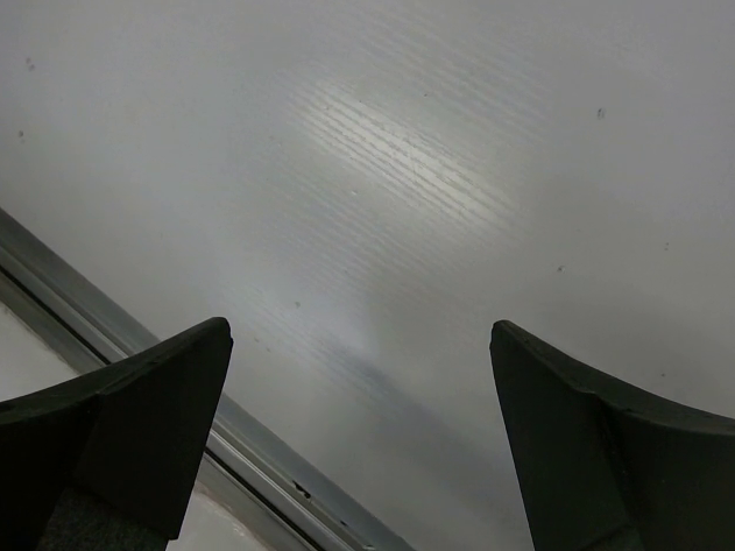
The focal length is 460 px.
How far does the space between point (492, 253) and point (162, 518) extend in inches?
5.63

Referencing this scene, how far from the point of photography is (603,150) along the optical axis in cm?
17.3

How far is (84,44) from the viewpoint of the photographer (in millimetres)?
253

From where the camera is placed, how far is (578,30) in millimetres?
175

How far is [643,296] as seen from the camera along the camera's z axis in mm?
169

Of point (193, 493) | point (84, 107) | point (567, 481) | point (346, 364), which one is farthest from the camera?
point (84, 107)

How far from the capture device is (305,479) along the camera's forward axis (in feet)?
0.718

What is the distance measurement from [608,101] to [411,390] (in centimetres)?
14.0

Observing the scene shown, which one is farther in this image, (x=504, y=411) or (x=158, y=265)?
(x=158, y=265)

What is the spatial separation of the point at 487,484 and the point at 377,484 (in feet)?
0.158

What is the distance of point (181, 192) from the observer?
23.4cm

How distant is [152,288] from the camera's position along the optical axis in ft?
0.790

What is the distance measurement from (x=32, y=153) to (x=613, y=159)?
30.6 centimetres

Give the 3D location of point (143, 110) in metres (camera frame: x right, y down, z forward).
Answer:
(-0.118, -0.087, 0.241)

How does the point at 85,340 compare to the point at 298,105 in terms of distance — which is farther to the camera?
the point at 85,340

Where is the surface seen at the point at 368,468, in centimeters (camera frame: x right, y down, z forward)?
(0.1, 8.7, 20.5)

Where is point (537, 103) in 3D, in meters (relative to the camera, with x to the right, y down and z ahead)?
(0.068, -0.069, 0.180)

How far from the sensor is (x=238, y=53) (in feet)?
0.729

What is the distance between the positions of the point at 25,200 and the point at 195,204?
12.0cm

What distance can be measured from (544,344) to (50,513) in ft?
0.353

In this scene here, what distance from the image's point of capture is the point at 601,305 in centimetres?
17.4

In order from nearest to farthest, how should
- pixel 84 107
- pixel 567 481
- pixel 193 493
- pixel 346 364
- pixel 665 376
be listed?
1. pixel 567 481
2. pixel 665 376
3. pixel 346 364
4. pixel 193 493
5. pixel 84 107
